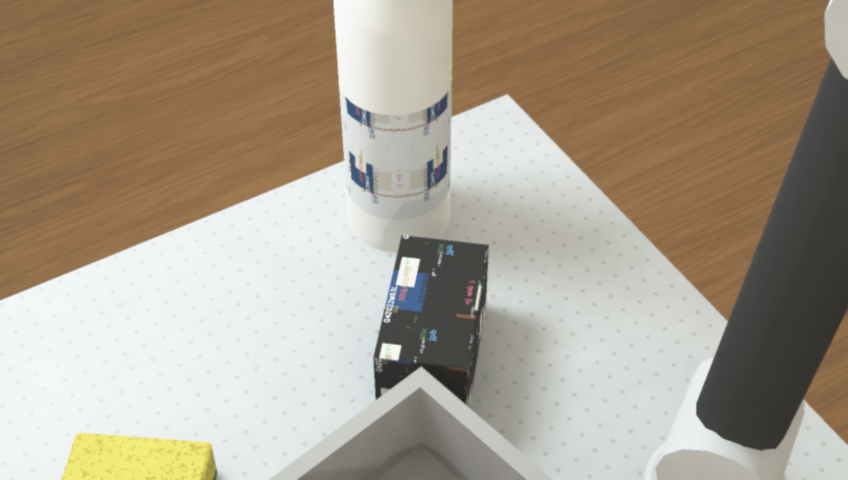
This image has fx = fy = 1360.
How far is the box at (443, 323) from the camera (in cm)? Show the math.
True size ≈ 7.5 cm
Endpoints: (383, 314), (481, 330)
Size in the image = √((481 - 383)² + (330 - 314)²) = 99 px
Depth = focal length · true size / size in the image = 1360 · 7.5 / 99 = 103.0 cm
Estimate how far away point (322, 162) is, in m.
2.15
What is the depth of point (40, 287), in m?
1.12
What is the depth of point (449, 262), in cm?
103.5
